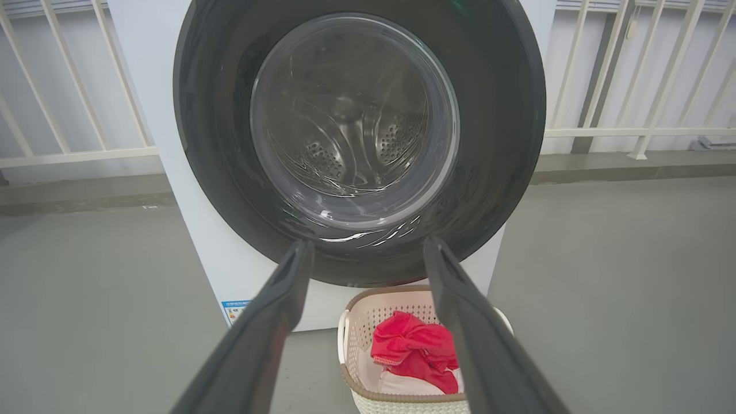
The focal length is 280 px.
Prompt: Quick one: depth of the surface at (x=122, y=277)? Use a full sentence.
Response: The surface at (x=122, y=277) appears at a camera distance of 82.6 cm.

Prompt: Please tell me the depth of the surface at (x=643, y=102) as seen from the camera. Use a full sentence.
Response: The distance from the camera to the surface at (x=643, y=102) is 126.3 cm.

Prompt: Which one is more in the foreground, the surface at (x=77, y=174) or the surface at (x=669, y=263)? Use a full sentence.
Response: For the surface at (x=77, y=174) versus the surface at (x=669, y=263), closer to the camera is the surface at (x=669, y=263).

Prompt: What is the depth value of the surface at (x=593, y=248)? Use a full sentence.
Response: As far as I can tell, the surface at (x=593, y=248) is 85.2 cm from the camera.

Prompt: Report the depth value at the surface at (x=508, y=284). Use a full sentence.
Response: The range from the camera to the surface at (x=508, y=284) is 74.1 cm.

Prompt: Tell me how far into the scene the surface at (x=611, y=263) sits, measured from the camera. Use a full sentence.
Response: The picture puts the surface at (x=611, y=263) at a depth of 79.0 cm.

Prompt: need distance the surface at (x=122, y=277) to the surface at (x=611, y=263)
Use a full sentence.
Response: The distance separating the surface at (x=122, y=277) and the surface at (x=611, y=263) is roughly 144.3 cm.

